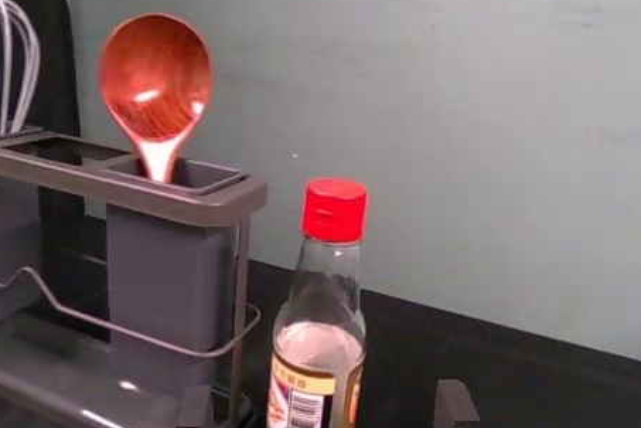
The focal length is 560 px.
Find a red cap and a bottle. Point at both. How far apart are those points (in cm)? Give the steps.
Red cap: at (336, 201), depth ≈ 24.6 cm
Bottle: at (320, 328), depth ≈ 26.5 cm
Offset across the image ≈ 6.0 cm
Depth offset = 26.5 - 24.6 = 1.9 cm
Straight-line distance = √(offset across the image² + depth offset²) = √(6.0² + 1.9²) = 6.3 cm
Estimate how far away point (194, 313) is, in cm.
28.4
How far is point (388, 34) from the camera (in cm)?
76.8
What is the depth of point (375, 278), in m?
0.869
